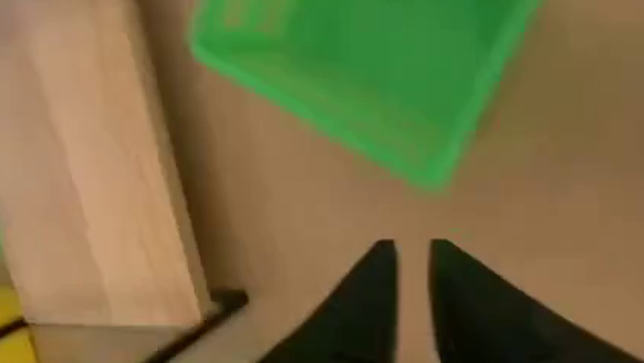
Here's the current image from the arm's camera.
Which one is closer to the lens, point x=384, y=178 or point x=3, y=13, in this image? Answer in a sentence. Out of point x=384, y=178 and point x=3, y=13, closest to the camera is point x=384, y=178.
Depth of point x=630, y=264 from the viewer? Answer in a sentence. The camera is separated from point x=630, y=264 by 22.6 cm.
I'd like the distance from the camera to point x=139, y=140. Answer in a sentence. The camera is separated from point x=139, y=140 by 31.5 cm.
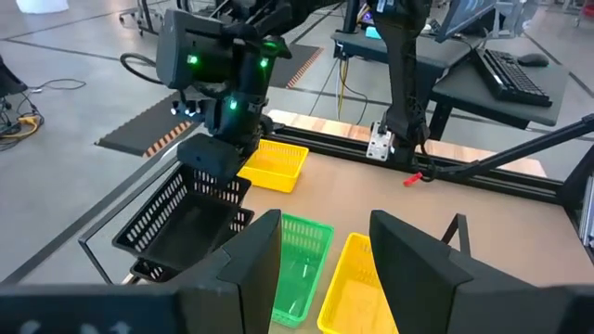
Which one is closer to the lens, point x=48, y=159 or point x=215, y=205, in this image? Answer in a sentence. Out of point x=48, y=159 and point x=215, y=205, closest to the camera is point x=215, y=205.
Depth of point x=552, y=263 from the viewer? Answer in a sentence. The camera is separated from point x=552, y=263 by 53.6 cm.
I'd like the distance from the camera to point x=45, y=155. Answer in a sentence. The camera is separated from point x=45, y=155 by 211.2 cm.
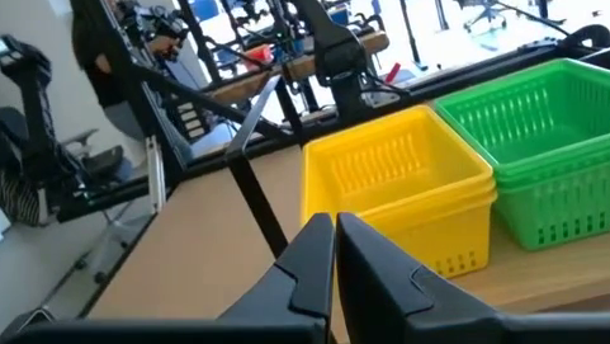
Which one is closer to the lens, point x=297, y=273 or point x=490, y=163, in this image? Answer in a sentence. Out of point x=297, y=273 and point x=490, y=163, closest to the camera is point x=297, y=273.
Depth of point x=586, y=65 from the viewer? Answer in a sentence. The camera is separated from point x=586, y=65 by 32.2 cm.
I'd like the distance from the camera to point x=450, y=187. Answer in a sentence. The camera is separated from point x=450, y=187 by 24.1 cm.
